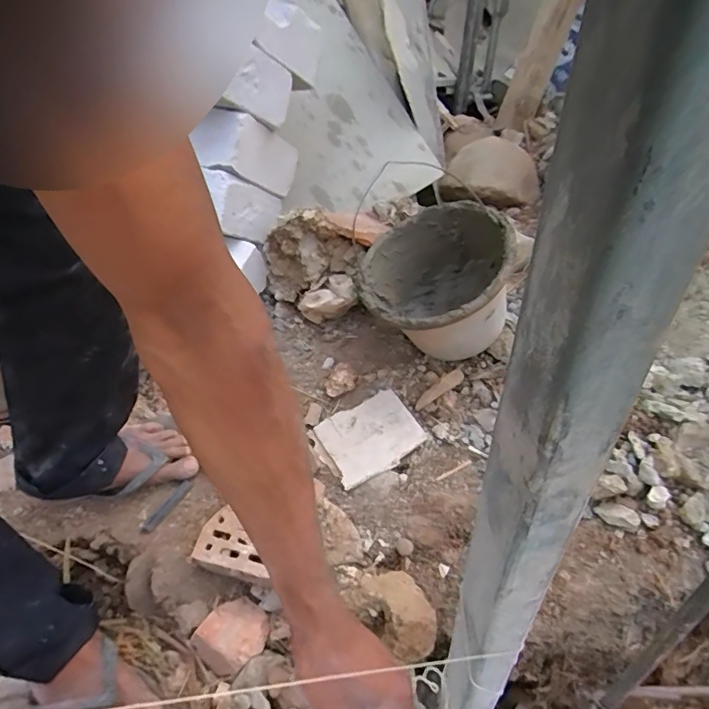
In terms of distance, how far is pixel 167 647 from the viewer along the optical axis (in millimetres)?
628

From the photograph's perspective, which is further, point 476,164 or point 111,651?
point 476,164

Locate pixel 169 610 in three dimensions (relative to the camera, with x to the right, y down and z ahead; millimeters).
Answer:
(-241, 335, 636)

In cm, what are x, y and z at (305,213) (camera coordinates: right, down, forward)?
(-8.1, -23.4, 80.9)

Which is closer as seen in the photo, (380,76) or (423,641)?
(423,641)

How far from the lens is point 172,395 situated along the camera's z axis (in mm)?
316

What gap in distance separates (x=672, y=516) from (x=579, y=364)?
2.161 feet

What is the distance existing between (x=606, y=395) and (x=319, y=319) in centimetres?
80.8

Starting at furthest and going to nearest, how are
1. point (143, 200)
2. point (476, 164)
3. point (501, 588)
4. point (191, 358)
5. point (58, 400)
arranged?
point (476, 164), point (58, 400), point (191, 358), point (143, 200), point (501, 588)

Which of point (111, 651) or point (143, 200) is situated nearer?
point (143, 200)

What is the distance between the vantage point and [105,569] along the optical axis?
2.296 feet

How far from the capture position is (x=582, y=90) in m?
0.095

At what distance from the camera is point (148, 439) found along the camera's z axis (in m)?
0.743

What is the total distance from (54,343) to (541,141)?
1082 mm

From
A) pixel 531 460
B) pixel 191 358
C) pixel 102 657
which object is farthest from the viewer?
pixel 102 657

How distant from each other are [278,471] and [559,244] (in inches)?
10.33

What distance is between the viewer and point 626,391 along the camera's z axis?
118 mm

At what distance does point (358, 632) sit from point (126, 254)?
0.338 metres

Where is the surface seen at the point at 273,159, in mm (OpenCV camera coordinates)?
(-143, -344, 859)

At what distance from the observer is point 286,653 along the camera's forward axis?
0.615 m

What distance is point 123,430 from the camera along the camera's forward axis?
0.741 meters

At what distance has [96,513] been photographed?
715 mm

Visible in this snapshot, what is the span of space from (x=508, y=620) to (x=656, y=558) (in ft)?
1.736
